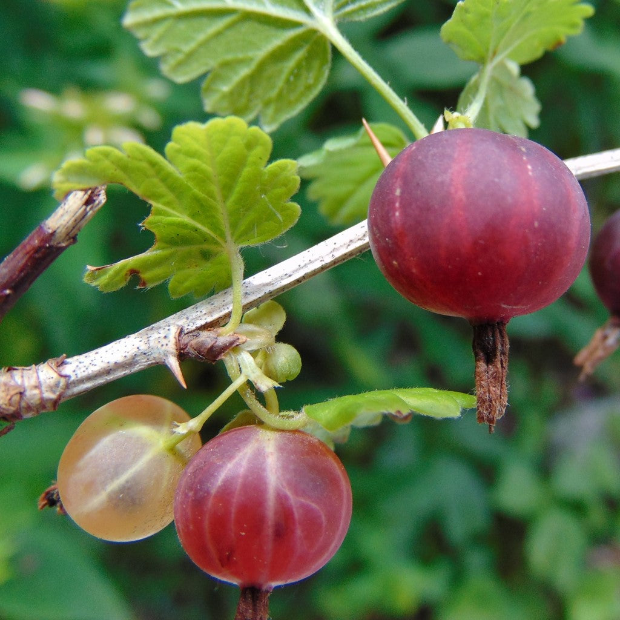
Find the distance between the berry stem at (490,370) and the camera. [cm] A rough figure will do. 7 centimeters.
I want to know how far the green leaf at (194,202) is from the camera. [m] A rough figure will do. 0.08 meters.
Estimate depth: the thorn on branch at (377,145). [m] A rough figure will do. 0.08 meters.
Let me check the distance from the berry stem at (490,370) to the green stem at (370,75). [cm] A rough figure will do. 3 centimeters.
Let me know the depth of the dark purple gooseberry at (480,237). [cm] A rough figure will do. 7 centimeters.
